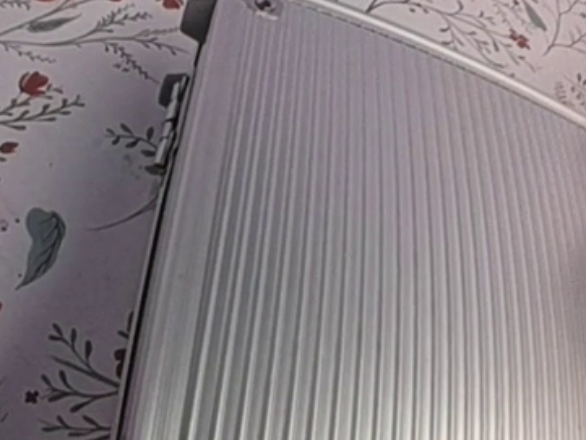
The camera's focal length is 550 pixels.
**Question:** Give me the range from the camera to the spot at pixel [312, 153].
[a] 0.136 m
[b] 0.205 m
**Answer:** a

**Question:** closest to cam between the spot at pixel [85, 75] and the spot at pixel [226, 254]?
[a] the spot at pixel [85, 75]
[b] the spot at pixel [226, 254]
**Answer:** b

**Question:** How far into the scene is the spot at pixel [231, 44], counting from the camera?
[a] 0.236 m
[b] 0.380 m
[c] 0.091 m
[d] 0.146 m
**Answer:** d

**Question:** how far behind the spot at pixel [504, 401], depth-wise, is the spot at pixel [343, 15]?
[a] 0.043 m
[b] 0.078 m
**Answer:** a

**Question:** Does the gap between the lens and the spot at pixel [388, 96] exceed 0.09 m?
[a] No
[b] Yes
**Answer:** b

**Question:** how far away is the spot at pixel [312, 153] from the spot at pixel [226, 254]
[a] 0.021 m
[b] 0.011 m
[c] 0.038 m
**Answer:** c

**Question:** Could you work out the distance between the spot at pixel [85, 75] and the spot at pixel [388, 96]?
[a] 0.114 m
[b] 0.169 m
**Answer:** a

